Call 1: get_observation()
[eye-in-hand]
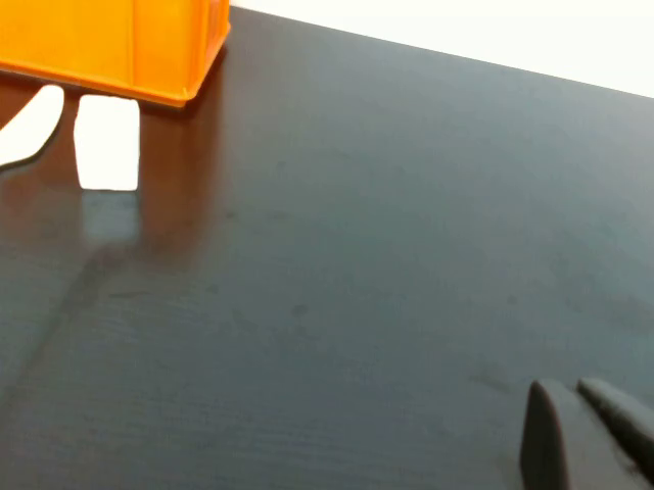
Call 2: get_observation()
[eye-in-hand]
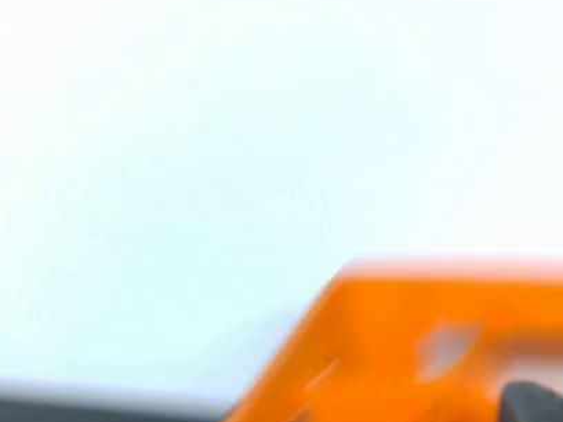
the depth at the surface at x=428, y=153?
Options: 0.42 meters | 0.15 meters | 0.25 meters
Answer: 0.42 meters
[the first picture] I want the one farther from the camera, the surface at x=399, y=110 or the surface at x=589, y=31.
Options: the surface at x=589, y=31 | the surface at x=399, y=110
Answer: the surface at x=589, y=31
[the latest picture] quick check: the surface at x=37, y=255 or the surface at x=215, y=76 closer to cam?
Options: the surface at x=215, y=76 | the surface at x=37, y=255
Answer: the surface at x=215, y=76
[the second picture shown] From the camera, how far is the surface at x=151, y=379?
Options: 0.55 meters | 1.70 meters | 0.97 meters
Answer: 0.55 meters
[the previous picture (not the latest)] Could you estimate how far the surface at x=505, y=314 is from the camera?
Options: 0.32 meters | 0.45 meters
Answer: 0.32 meters
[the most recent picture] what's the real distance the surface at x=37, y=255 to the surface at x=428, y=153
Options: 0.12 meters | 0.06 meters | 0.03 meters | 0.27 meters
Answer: 0.27 meters
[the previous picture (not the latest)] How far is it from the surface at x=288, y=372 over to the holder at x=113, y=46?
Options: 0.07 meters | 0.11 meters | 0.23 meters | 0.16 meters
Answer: 0.23 meters
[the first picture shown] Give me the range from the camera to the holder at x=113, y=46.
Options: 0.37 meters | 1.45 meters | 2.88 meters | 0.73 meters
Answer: 0.37 meters
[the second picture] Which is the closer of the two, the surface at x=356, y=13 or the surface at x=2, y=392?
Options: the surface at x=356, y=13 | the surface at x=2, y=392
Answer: the surface at x=356, y=13
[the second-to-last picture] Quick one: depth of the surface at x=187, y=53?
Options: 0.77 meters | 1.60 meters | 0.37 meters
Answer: 0.37 meters
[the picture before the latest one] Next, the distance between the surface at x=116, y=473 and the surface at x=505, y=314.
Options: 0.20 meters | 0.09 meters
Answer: 0.20 meters
